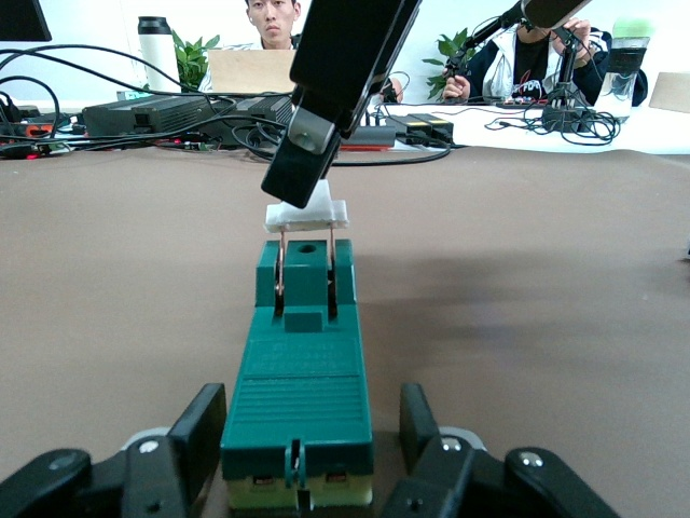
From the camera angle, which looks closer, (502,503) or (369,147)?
(502,503)

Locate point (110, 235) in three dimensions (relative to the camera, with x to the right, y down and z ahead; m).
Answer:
(-0.186, -0.022, 0.326)

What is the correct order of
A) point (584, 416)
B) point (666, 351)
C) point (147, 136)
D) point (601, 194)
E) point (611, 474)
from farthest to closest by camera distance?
point (147, 136)
point (601, 194)
point (666, 351)
point (584, 416)
point (611, 474)

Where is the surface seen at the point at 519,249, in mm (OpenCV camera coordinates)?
(125, -10, 304)

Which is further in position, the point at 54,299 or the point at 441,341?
the point at 54,299

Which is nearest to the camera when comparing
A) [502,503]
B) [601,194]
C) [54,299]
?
[502,503]

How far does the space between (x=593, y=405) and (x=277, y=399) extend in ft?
0.42

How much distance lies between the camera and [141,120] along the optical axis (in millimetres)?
641

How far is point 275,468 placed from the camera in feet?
0.39

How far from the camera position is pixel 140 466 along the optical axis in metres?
0.10

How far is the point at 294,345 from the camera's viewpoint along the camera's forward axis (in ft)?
0.50

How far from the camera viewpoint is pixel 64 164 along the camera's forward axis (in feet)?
1.74

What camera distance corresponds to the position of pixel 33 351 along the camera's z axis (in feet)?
0.65

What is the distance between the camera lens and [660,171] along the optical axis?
1.661ft

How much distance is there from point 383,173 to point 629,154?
370 mm

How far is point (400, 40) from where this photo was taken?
0.560ft

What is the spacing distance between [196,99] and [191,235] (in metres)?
0.49

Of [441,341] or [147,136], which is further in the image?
[147,136]

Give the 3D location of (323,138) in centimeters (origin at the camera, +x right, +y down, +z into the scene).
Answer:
(-0.9, -4.9, 16.4)

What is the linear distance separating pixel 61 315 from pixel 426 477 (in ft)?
0.72

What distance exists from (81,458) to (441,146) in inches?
24.42

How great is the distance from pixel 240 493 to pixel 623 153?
0.67 m

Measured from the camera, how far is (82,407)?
168 mm
